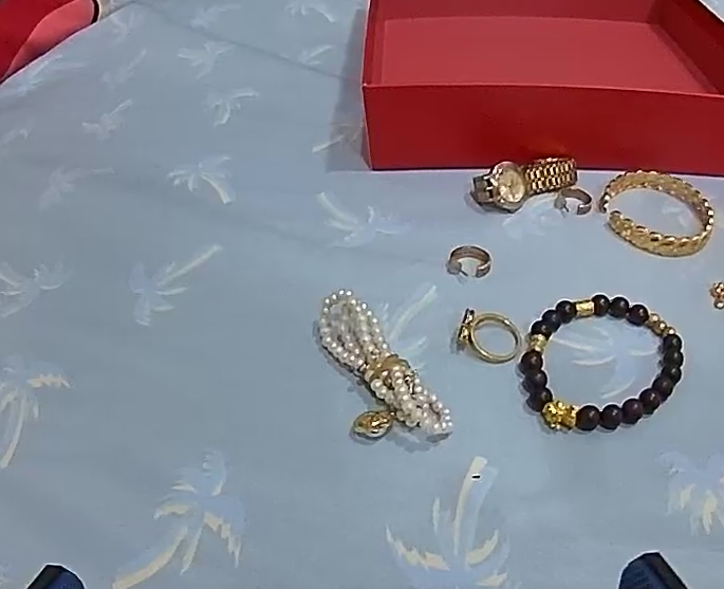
Give me the range from the camera to point column 622, row 559.
Answer: It's 0.170 meters away.
Depth ordering question: point column 352, row 293 in front of point column 137, row 249 relative to the camera? True or false?
Answer: True
Measure point column 622, row 559 to point column 352, row 293, straight line.
Answer: Best guess: 0.134 meters.
